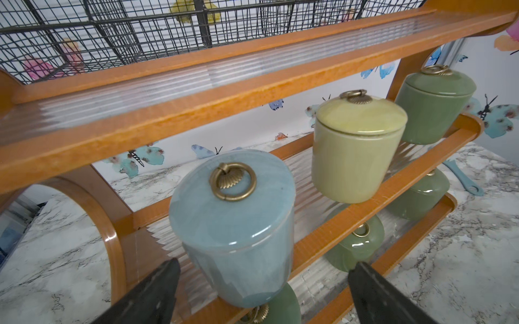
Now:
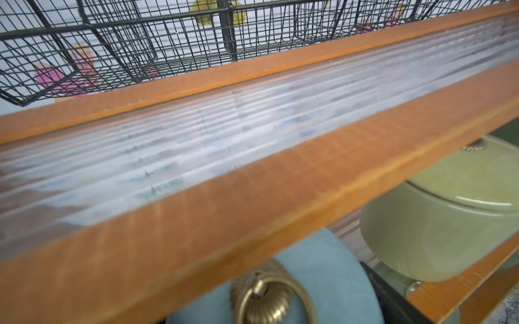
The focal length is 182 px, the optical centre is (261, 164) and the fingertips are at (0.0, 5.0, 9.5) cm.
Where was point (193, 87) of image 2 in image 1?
[180, 63]
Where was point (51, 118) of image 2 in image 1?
[79, 82]
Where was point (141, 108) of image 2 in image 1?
[145, 76]
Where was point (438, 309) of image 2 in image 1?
[356, 217]
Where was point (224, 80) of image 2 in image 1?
[201, 59]
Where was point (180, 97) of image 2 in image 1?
[172, 69]
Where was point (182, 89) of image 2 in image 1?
[173, 64]
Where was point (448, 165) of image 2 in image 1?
[344, 111]
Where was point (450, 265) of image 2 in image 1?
[361, 186]
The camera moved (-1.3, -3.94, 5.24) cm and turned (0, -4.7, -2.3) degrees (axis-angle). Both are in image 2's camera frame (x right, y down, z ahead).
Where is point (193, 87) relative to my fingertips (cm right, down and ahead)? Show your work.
Same point in image 1: (180, 63)
Lens distortion: small, but non-square pixels can throw off triangulation
Depth by eye ≈ 9.6 cm
Right of the camera ≈ -3.6 cm
Down from the camera ≈ -3.8 cm
From the fingertips = (right, down, depth) − fingertips = (-3.6, -3.8, 9.6) − (0.0, 5.0, 9.5) = (-3.6, -8.8, 0.1) cm
Between the fingers? no
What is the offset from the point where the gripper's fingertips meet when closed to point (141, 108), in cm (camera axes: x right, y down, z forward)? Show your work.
Same point in image 1: (145, 76)
Lens distortion: small, but non-square pixels can throw off triangulation
Depth by eye ≈ 9.0 cm
Right of the camera ≈ -6.0 cm
Down from the camera ≈ -2.6 cm
From the fingertips = (right, down, depth) − fingertips = (-6.0, -2.6, 9.0) − (0.0, 5.0, 9.5) = (-6.0, -7.6, -0.5) cm
Between the fingers? no
